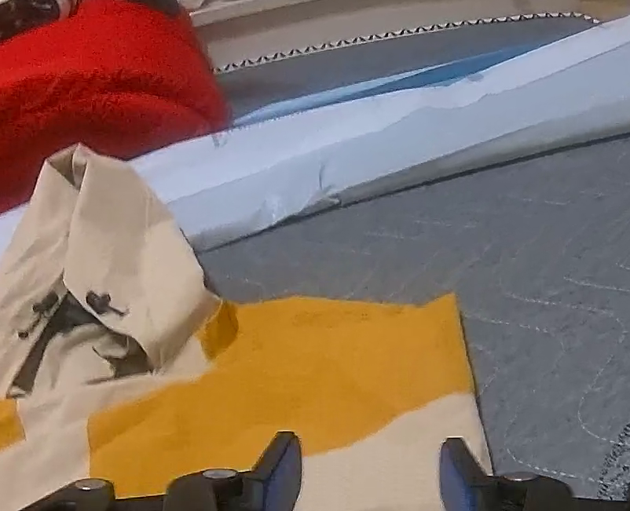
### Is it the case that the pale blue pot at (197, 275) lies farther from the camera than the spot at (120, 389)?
There isn't a pale blue pot in this view.

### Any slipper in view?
no

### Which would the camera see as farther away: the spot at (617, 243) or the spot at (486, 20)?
the spot at (486, 20)

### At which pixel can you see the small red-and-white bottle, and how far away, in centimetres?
There isn't a small red-and-white bottle in this view.

